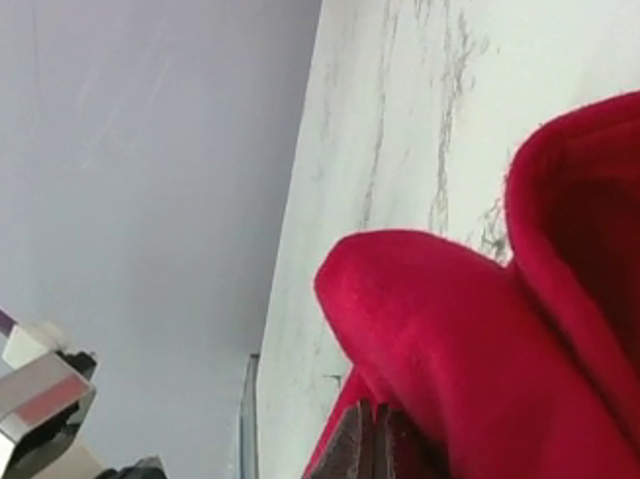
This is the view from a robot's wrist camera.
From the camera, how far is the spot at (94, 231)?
That's 72.2 centimetres.
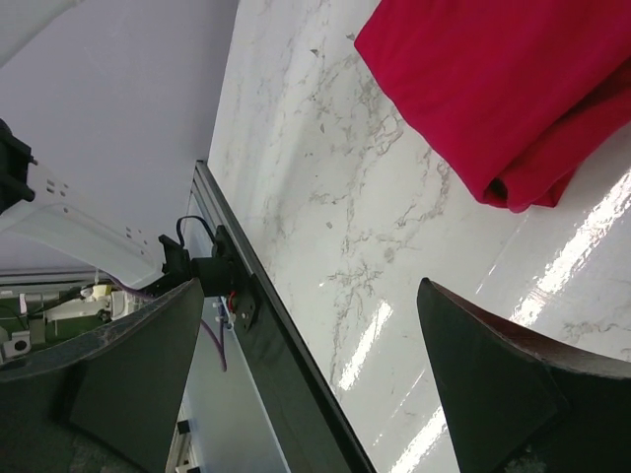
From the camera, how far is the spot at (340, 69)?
That's 38.4 centimetres.
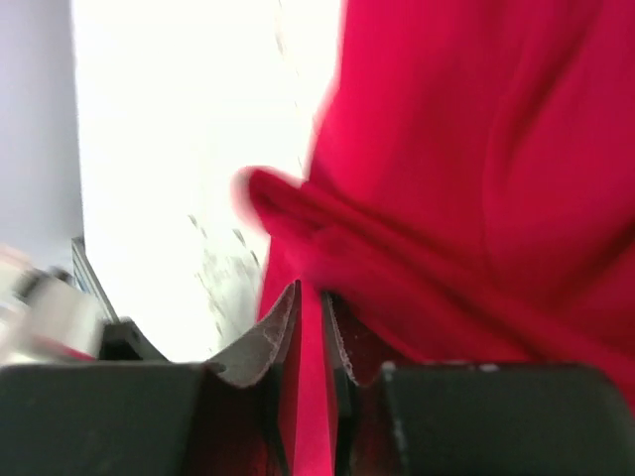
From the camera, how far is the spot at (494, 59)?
That's 10.0 centimetres.
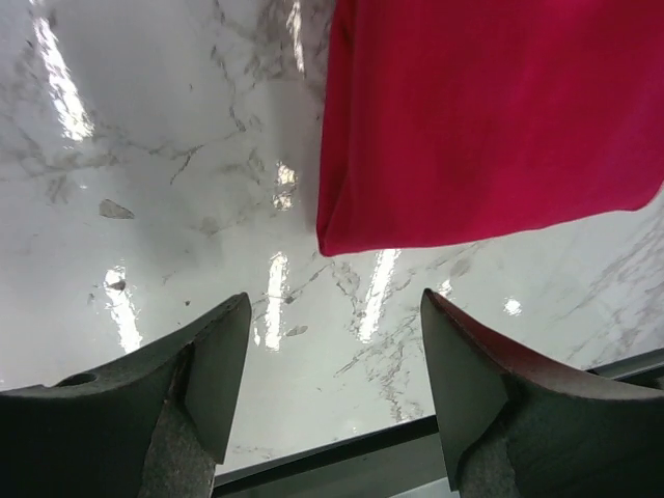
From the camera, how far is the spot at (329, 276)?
That's 18.9 centimetres.
